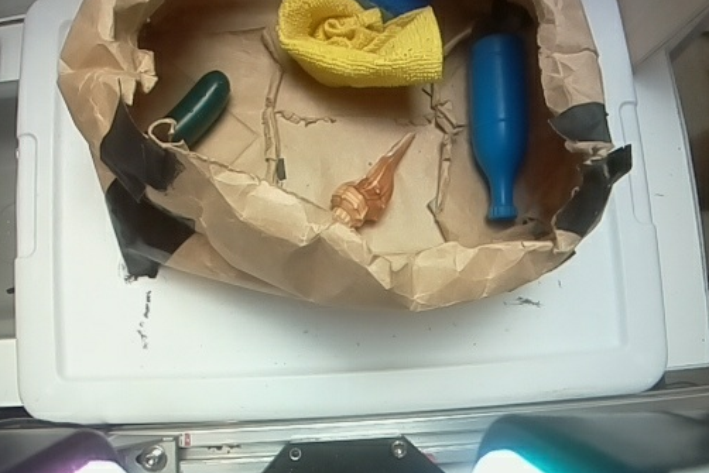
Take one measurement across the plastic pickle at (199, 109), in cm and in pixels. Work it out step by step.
Physical size ≈ 2.4 cm
Edge pixels: (185, 96), (215, 124)
Size in pixels = √((215 - 185)² + (124 - 96)²) = 41 px
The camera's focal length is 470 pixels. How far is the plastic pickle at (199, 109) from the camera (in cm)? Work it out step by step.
Distance = focal length × physical size / size in pixels = 470 × 2.4 / 41 = 27.5 cm
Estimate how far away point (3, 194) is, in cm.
31.1
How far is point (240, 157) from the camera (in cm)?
29.2
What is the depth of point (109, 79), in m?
0.203
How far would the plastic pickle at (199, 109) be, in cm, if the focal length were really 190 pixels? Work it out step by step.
Distance = focal length × physical size / size in pixels = 190 × 2.4 / 41 = 11.1 cm
